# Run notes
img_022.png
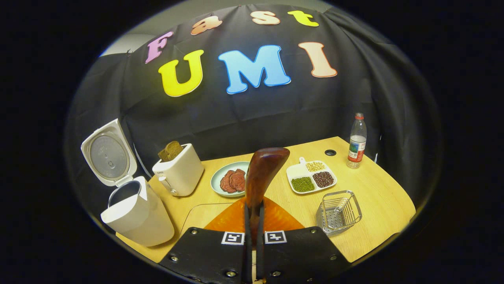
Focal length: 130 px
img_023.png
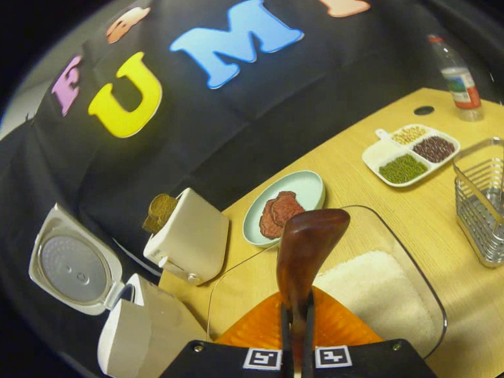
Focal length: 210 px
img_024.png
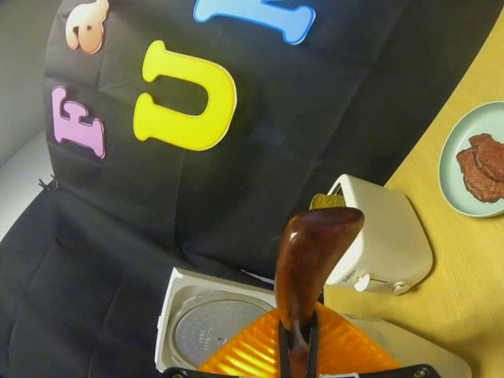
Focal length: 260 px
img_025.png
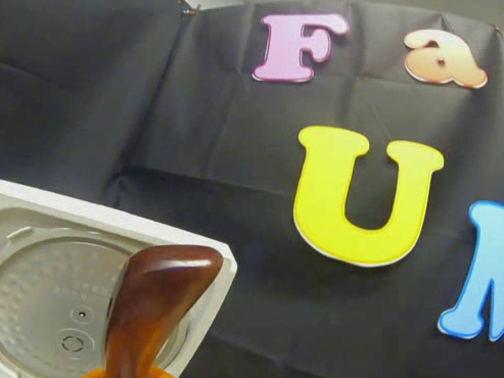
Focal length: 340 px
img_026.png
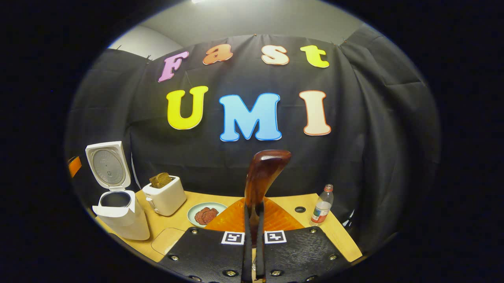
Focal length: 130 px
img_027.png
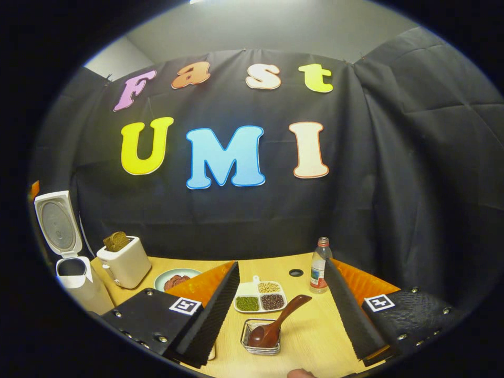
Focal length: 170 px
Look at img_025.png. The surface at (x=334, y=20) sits 35.4 in from the camera.
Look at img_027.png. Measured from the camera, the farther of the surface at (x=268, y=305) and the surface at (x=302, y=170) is the surface at (x=302, y=170).
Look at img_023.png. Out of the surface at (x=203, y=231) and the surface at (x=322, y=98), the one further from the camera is the surface at (x=322, y=98).
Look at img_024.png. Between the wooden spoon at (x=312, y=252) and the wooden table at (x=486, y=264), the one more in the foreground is the wooden spoon.
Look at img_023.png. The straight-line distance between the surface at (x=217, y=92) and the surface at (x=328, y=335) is 25.2 in.
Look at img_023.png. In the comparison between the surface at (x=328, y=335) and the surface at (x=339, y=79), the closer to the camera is the surface at (x=328, y=335).
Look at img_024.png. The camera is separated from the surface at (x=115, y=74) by 24.2 in.
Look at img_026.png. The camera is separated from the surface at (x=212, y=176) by 27.4 in.
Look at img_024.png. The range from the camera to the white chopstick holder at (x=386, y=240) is 12.7 in.
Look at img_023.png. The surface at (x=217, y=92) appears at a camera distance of 21.7 in.
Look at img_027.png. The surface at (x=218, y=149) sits 27.3 in from the camera.
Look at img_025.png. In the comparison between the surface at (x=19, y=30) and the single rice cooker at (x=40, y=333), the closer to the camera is the single rice cooker at (x=40, y=333).
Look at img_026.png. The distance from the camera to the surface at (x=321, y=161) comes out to 25.0 in.
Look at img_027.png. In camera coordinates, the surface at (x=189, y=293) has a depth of 3.2 in.
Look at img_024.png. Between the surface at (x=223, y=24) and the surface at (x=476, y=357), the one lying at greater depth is the surface at (x=223, y=24).
